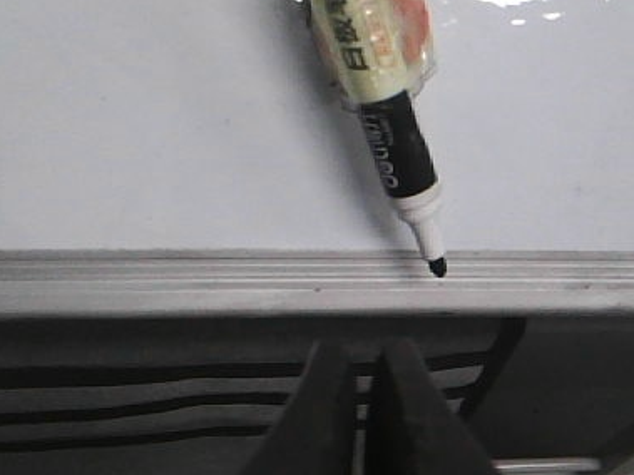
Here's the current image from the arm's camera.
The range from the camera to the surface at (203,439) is four hundred forty-three millimetres.
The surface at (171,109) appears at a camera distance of two hundred fifteen millimetres.
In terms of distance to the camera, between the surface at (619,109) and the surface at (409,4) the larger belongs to the surface at (619,109).
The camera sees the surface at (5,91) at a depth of two hundred eight millimetres.
